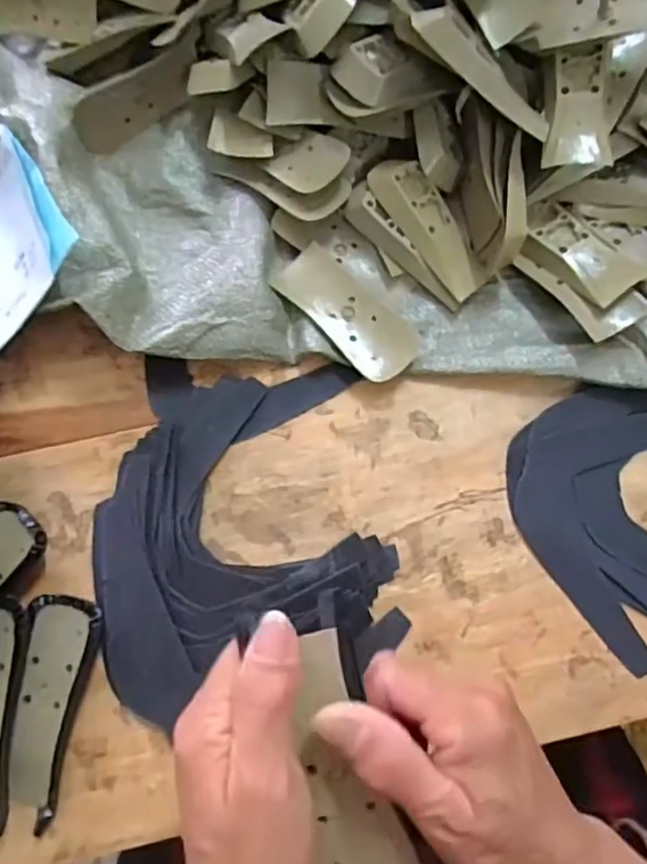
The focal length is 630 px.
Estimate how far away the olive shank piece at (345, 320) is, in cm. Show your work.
Opposite edges: (293, 259), (405, 370)
Physical size ≈ 10.5 cm
Apparent size = √((405 - 293)² + (370 - 259)²) = 158 px
Depth = focal length × physical size / apparent size = 630 × 10.5 / 158 = 41.9 cm
